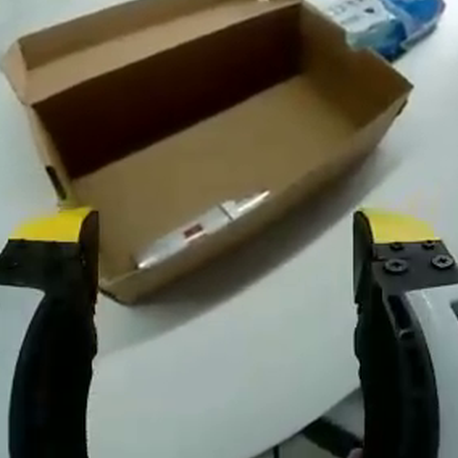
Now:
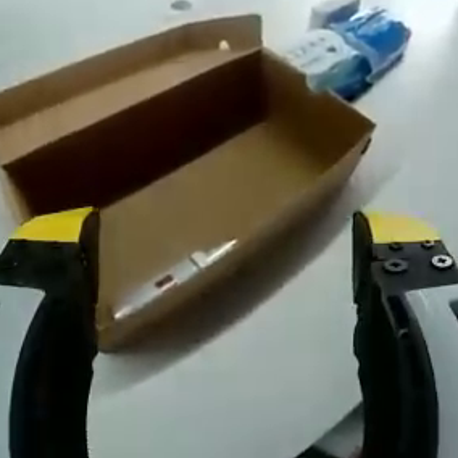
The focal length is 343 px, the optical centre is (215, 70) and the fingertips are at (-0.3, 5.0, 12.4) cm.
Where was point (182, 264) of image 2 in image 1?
[213, 213]
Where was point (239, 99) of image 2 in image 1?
[277, 50]
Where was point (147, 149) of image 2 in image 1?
[182, 94]
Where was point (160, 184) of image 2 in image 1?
[194, 130]
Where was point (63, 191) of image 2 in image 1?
[93, 132]
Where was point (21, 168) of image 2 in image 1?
[50, 109]
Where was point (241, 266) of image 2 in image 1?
[272, 220]
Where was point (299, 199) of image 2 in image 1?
[333, 155]
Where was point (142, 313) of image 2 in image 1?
[167, 265]
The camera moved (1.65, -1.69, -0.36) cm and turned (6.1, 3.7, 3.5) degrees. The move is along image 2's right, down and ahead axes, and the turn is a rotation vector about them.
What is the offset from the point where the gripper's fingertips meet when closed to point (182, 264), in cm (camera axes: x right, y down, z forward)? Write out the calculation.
Same point in image 1: (213, 213)
Lens distortion: too large to triangulate
Depth: about 24.0 cm
Right of the camera: about -2.6 cm
Down from the camera: about 15.4 cm
From the fingertips = (right, down, depth) - fingertips = (-2.6, 15.4, 24.0) - (-0.3, 5.0, 12.4) = (-2.3, 10.4, 11.6) cm
Between the fingers? no
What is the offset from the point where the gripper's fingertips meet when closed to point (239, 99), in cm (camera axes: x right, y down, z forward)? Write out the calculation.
Same point in image 1: (277, 50)
Lens distortion: small
With the camera's turn undone = (277, 50) rotated by (-6.1, -3.7, -3.5) degrees = (254, 84)
Shift in x = 254 - 239 = 15 px
Pixels from centre = 254 - 215 = 39 px
Depth = (focal length * move right - pixels from centre * move ahead) / shift = (343 * 1.65 - 39 * (-0.36)) / 15 = (565.95 - (-14.04)) / 15 = 579.99 / 15 = 38.7 cm
Right of the camera = (x - centre x) * depth / focal length = (239 - 215) * 38.7 / 343 = 2.7 cm
Down from the camera = (y - centre y) * depth / focal length = (99 - 70) * 38.7 / 343 = 3.3 cm
From the fingertips = (right, down, depth) - fingertips = (2.7, 3.3, 38.7) - (-0.3, 5.0, 12.4) = (3.0, -1.7, 26.3) cm
Between the fingers? no
